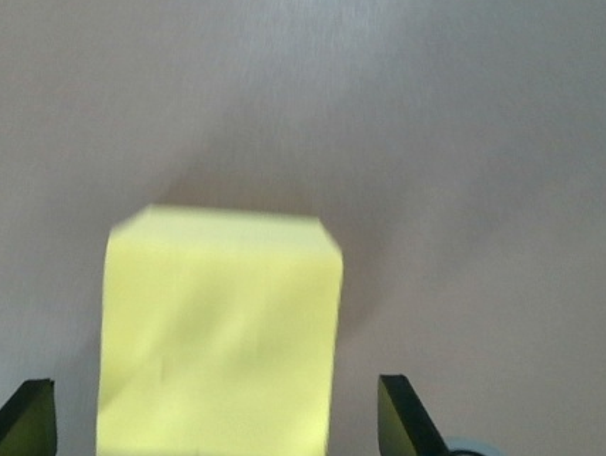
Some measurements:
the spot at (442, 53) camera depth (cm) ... 20
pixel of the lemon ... not in view
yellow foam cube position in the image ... (219, 340)
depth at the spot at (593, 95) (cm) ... 21
